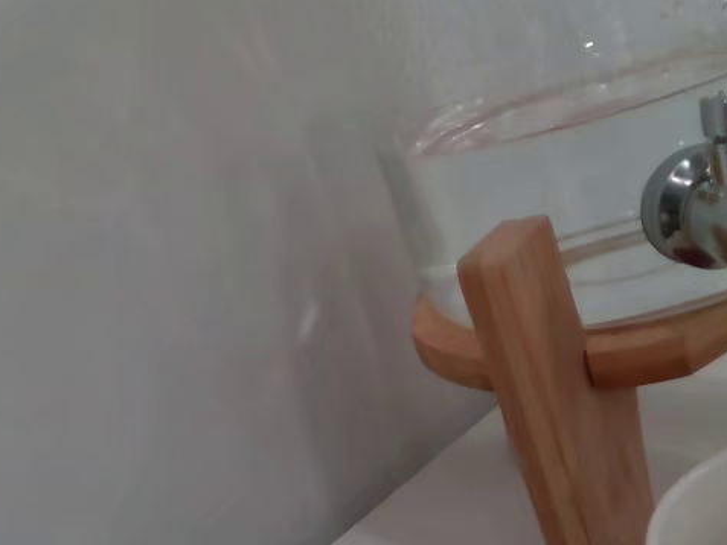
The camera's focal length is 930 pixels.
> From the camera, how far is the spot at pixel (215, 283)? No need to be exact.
It's 0.37 m away.
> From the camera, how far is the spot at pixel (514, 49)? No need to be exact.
It's 0.29 m away.
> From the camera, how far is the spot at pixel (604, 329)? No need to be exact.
It's 0.26 m away.
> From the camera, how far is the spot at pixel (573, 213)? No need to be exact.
It's 0.26 m away.
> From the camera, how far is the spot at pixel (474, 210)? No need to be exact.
It's 0.27 m away.
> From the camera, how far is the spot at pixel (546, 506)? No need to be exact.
It's 0.24 m away.
